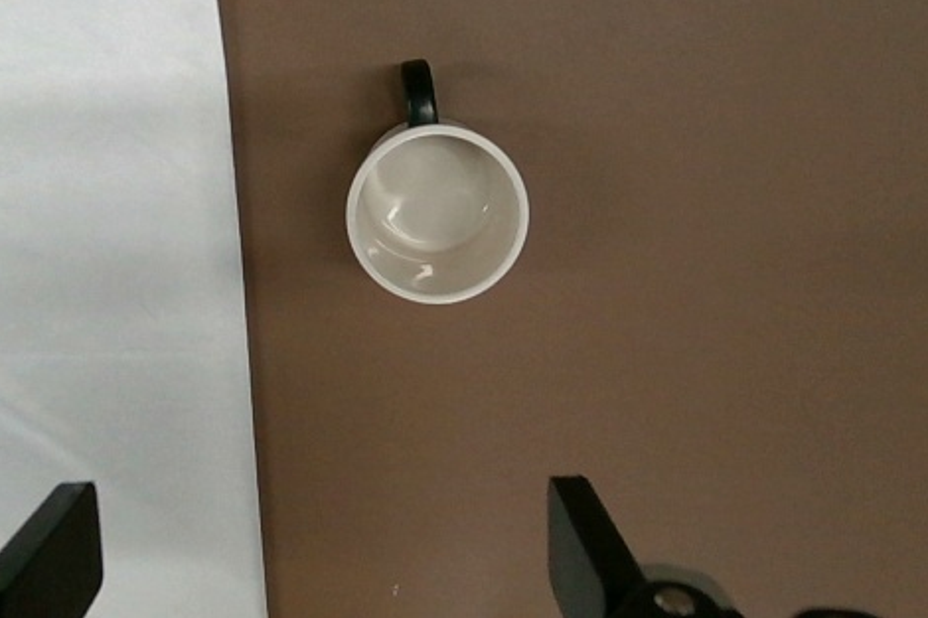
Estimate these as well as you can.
| wrist image vertical delta from the tool axis to the mug seen at 437,212 (centimetres; count up as positive) | +2.3 |
| side offset from the gripper to the mug seen at 437,212 (centimetres; count right as positive) | +5.3 |
| the mug seen at 437,212 axial distance ahead of gripper (centimetres) | 32.1 |
